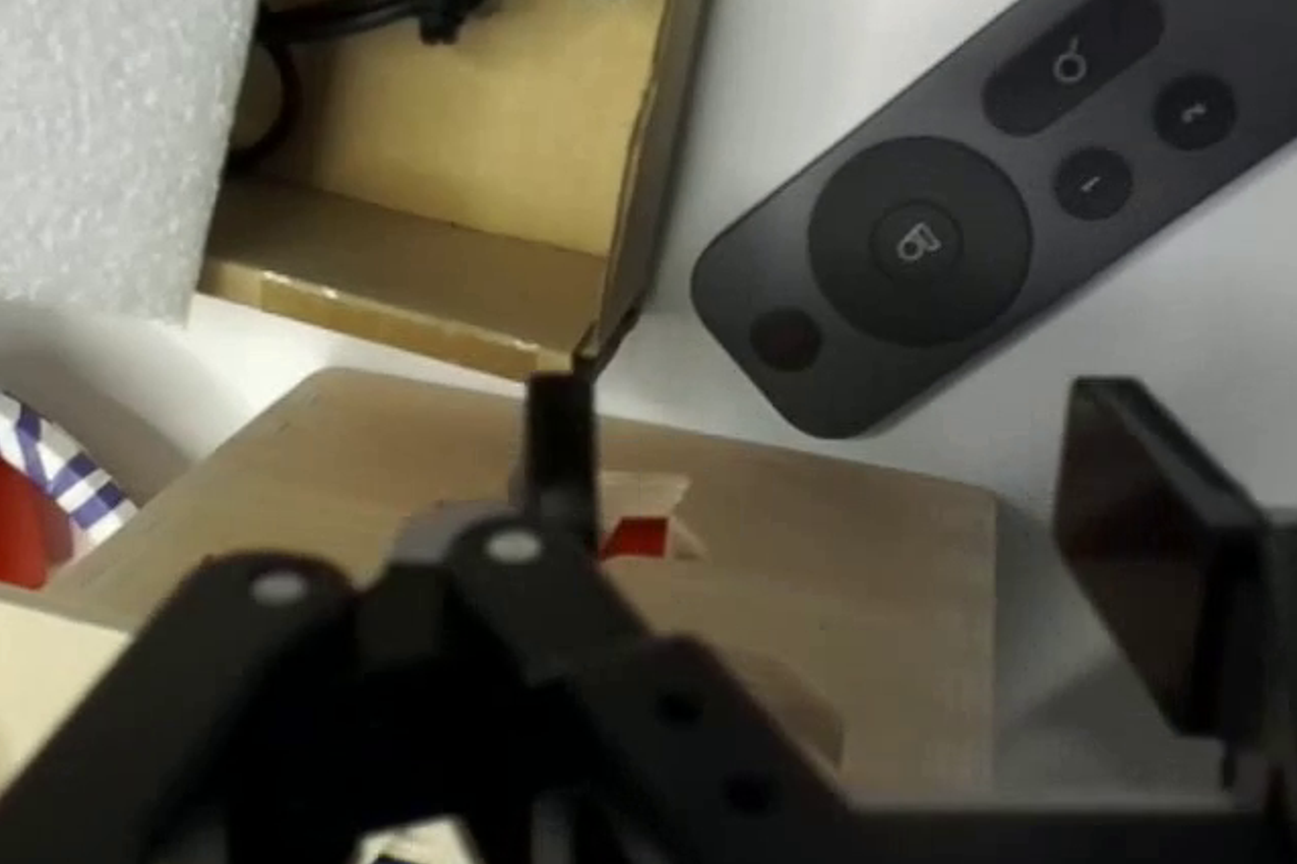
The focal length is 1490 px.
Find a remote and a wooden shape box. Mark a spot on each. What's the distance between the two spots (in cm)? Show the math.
Remote: at (1090, 106), depth: about 25.8 cm
Wooden shape box: at (867, 533), depth: about 26.3 cm
Gap in the image plane: about 8.4 cm
Depth gap = 26.3 - 25.8 = 0.5 cm
Straight-line distance = sqrt(gap in the image plane^2 + depth gap^2) = sqrt(8.4^2 + 0.5^2) = 8.4 cm
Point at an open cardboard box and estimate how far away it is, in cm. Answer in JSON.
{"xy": [460, 271], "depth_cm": 28.1}
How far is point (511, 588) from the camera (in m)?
0.12
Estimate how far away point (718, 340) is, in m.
0.29
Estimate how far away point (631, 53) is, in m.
0.28
